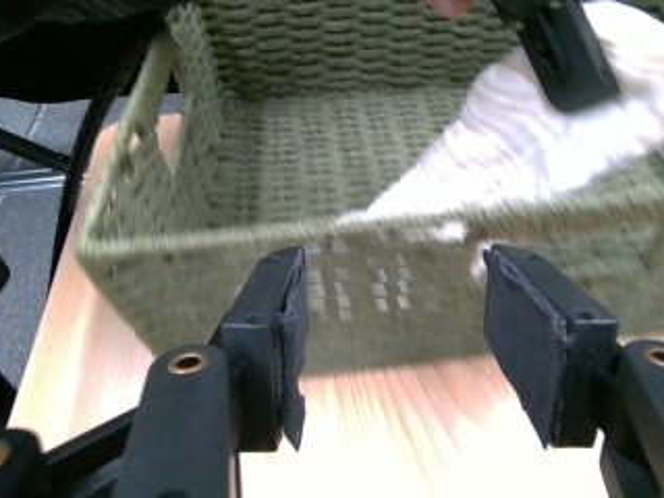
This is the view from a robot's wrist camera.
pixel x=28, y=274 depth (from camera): 1136 mm
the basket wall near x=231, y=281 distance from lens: 178 mm
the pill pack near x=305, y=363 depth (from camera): no pill pack in view
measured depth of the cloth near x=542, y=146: 182 mm
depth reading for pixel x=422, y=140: 357 mm
